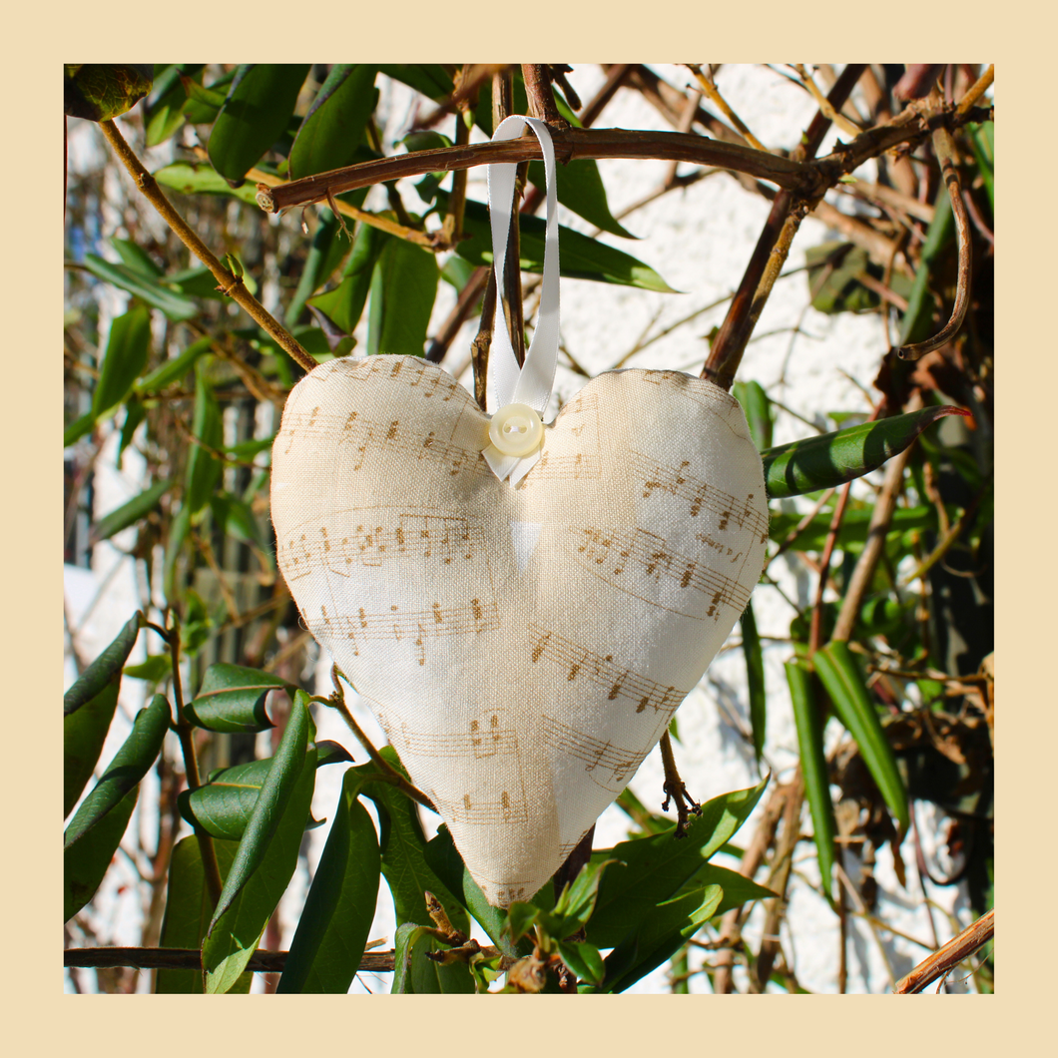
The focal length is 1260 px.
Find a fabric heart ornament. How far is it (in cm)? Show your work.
Position in the image: (515, 584)
Endpoints: (420, 362), (605, 806)
Span in pixels = sqrt((605 - 420)^2 + (806 - 362)^2) = 481 px
Physical span: about 9.9 cm
Depth = focal length * physical span / span in pixels = 1260 * 9.9 / 481 = 25.9 cm
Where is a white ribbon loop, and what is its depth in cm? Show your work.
Position in the image: (547, 320)
Endpoints: (515, 482), (525, 118)
Span in pixels = sqrt((525 - 515)^2 + (482 - 118)^2) = 364 px
Physical span: about 7.9 cm
Depth = focal length * physical span / span in pixels = 1260 * 7.9 / 364 = 27.3 cm
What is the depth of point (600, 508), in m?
0.257
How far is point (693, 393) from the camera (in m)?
0.261
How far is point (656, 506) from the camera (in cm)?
25.6
